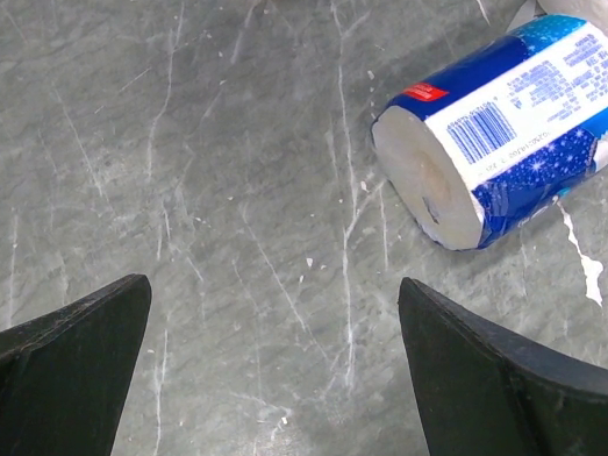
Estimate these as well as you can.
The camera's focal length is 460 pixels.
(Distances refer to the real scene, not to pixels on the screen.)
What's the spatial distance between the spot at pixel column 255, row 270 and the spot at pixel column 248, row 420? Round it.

~10cm.

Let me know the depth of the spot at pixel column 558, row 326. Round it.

~34cm.

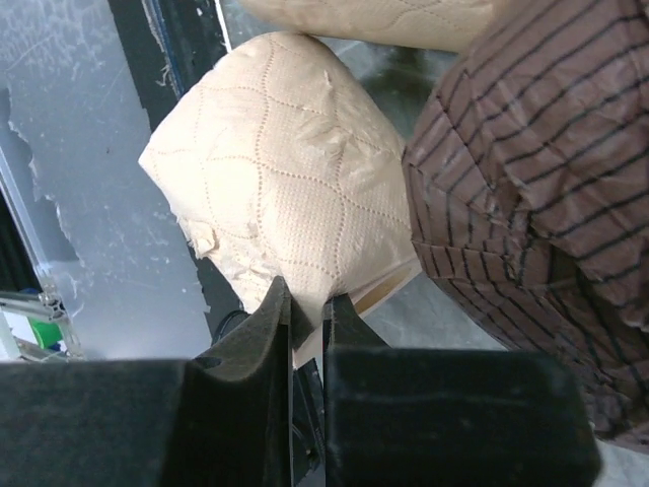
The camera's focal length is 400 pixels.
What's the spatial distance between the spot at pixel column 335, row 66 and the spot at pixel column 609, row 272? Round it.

~12cm.

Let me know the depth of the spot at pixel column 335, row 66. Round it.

~15cm.

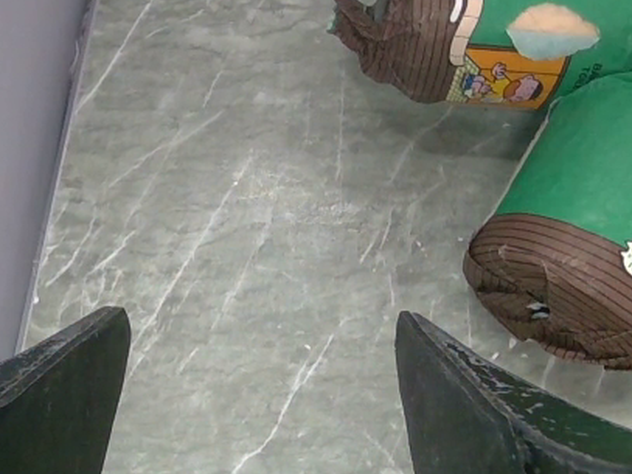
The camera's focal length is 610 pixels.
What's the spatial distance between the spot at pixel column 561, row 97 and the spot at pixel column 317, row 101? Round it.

~15cm.

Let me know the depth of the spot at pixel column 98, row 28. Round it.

~43cm.

